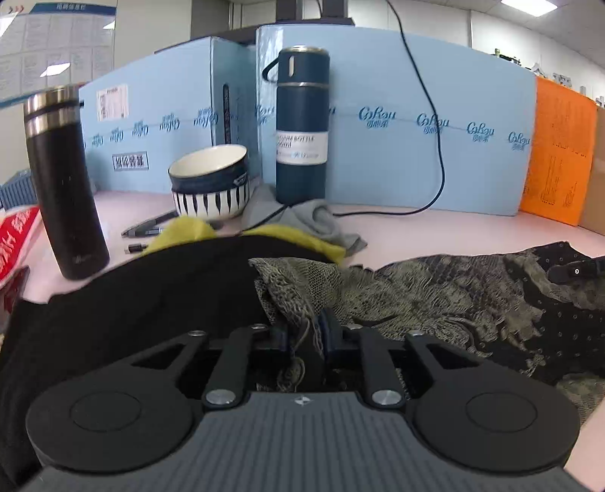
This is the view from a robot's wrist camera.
* **the spot at pixel (539, 170) camera range:** 39.2 centimetres
* **the spot at pixel (383, 17) vs the spot at pixel (218, 126) farther:** the spot at pixel (383, 17)
* **the spot at pixel (356, 248) depth from viewpoint:** 32.8 centimetres
* **depth to the spot at pixel (419, 355):** 7.5 centimetres
* **the spot at pixel (470, 90) camera depth:** 32.6 centimetres
* **the spot at pixel (382, 233) depth (from camera):** 37.5 centimetres
